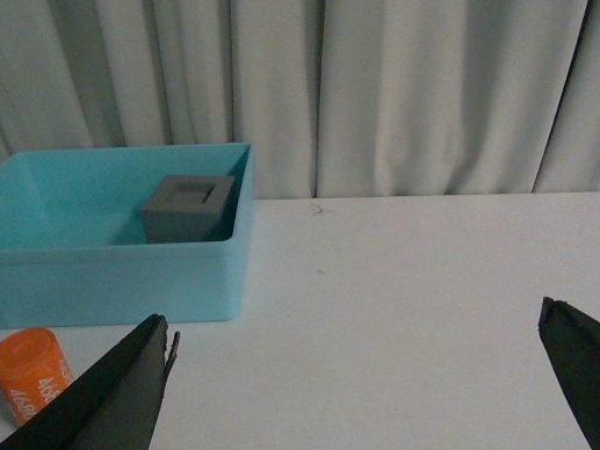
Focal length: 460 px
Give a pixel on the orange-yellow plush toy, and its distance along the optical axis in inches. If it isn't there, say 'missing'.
missing

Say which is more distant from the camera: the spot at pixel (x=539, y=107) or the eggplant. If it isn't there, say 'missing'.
missing

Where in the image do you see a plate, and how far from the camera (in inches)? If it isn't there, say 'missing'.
missing

